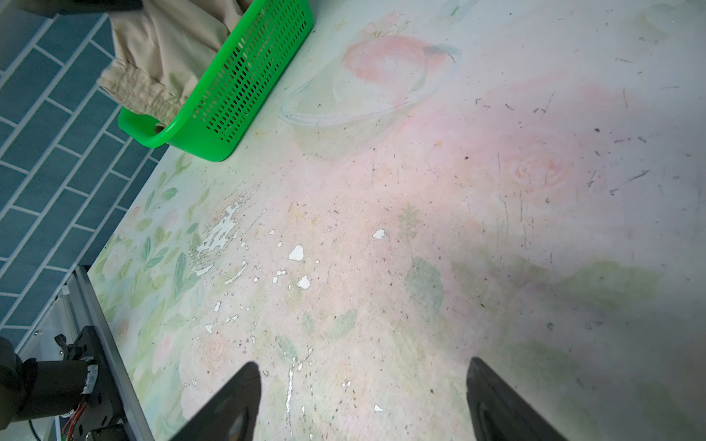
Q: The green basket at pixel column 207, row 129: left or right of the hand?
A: left
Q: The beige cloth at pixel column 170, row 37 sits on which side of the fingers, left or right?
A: left
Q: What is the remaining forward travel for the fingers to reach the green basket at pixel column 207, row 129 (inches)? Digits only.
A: 13.3
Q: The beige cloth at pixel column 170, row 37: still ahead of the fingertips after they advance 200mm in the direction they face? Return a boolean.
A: True
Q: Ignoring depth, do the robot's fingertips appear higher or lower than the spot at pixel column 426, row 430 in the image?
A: Higher
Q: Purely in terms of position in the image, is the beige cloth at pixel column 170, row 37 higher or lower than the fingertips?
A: Higher
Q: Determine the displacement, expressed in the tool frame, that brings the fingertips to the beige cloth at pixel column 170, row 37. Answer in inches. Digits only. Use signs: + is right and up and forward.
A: -9.6, 5.9, 13.6
